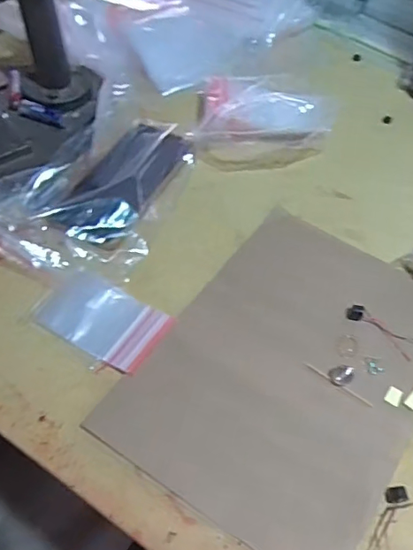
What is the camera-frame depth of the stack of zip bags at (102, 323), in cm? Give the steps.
Edges: (50, 292), (148, 352)
True size parallel to the image plane ≈ 9.4 cm
Apparent size = √((148 − 50)² + (352 − 292)²) = 115 px
Focal length ≈ 500 px
Distance = focal length × true size / apparent size = 500 × 9.4 / 115 = 40.9 cm
